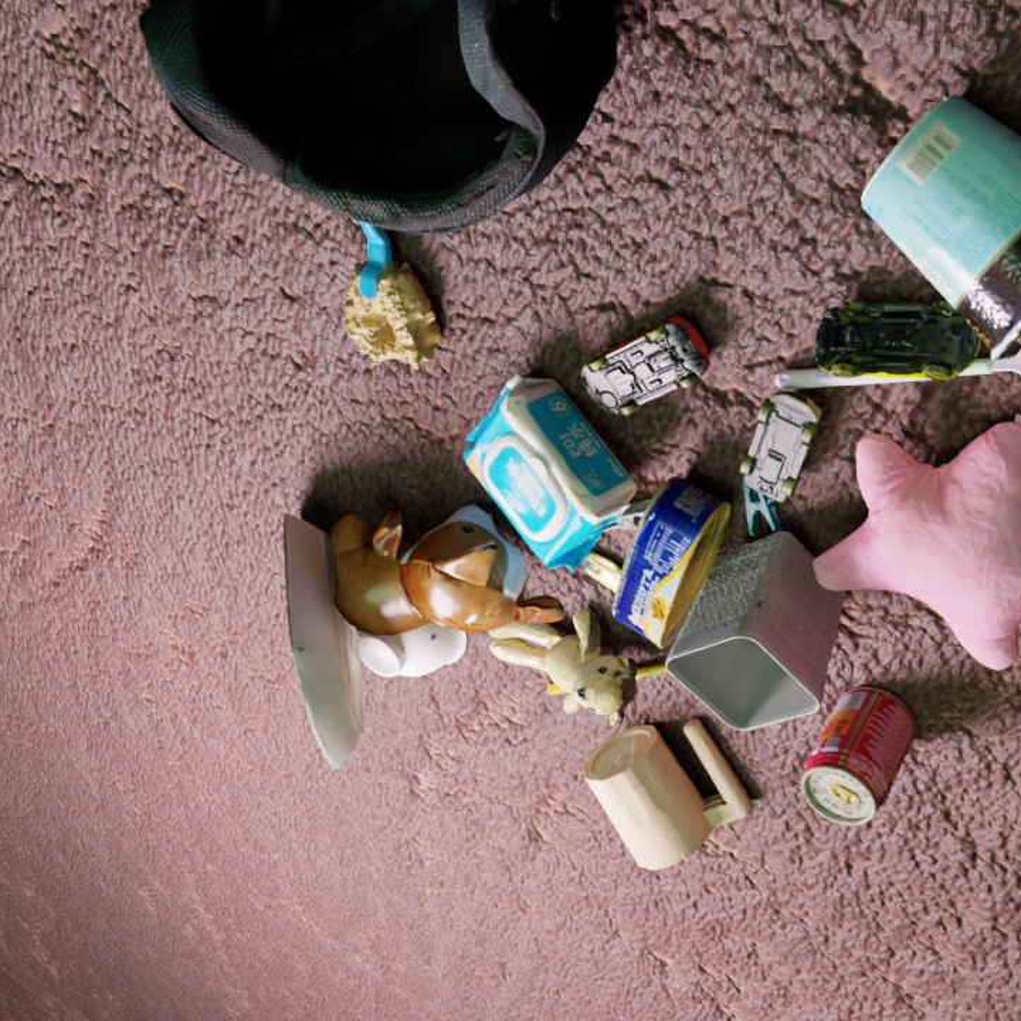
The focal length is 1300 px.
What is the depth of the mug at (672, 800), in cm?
117.9
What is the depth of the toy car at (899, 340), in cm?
82.8
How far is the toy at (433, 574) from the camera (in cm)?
112.1
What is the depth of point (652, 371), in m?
0.92
